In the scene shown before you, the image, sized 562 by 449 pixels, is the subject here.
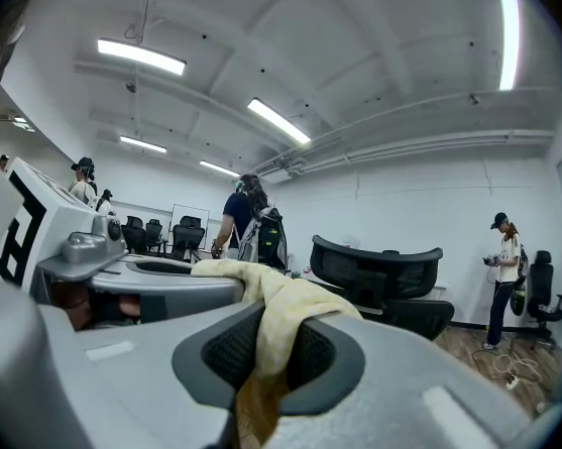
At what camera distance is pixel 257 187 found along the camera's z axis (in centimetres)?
107.8

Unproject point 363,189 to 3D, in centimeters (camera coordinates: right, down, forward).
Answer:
(163.6, -69.9, 278.1)

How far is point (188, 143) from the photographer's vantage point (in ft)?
11.238

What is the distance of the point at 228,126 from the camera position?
3.043 m

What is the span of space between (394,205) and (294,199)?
2474 millimetres

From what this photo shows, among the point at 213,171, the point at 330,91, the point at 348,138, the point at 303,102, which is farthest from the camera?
the point at 213,171

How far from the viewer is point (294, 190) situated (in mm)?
4225

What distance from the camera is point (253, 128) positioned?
118.98 inches

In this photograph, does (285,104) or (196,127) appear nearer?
(285,104)

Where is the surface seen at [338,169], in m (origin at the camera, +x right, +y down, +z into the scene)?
(1.313, -1.264, 3.259)

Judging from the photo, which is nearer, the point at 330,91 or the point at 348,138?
the point at 330,91

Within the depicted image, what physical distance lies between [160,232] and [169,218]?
505mm

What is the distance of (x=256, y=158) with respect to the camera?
434.0 centimetres

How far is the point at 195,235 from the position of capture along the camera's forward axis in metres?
2.142

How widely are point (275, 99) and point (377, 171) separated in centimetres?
236.4

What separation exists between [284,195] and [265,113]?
274.9 cm

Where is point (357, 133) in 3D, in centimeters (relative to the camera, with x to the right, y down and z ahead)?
(161.2, -189.8, 274.5)

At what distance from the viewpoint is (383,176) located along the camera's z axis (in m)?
2.506

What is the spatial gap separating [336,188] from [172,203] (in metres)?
4.652

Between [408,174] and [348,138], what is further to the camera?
[348,138]

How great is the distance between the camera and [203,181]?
4623 millimetres

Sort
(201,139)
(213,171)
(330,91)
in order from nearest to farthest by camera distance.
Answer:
(330,91) < (201,139) < (213,171)

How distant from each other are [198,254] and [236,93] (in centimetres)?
286.5
